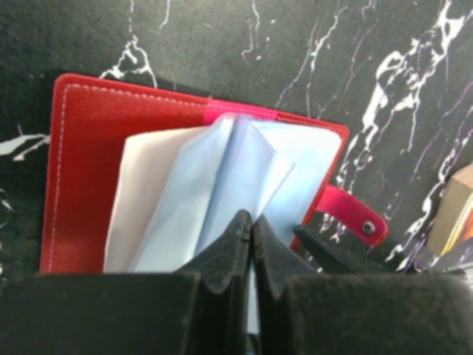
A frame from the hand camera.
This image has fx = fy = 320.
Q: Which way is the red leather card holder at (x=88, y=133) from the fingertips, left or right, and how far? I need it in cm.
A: 6.5 left
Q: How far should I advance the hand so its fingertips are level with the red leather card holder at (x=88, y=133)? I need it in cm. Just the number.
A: 1.4
